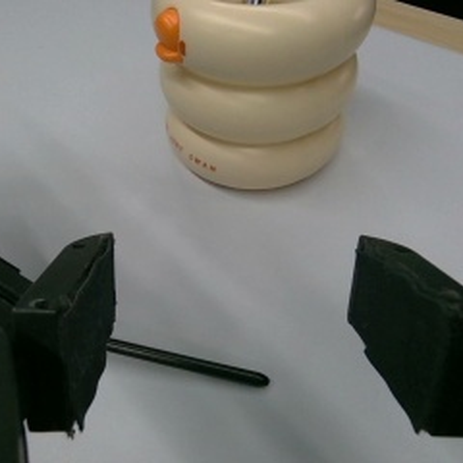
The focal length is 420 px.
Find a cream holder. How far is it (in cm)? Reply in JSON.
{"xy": [259, 66], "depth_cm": 17.3}
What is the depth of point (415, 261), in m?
0.086
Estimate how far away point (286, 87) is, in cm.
18.4
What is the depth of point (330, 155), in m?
0.230
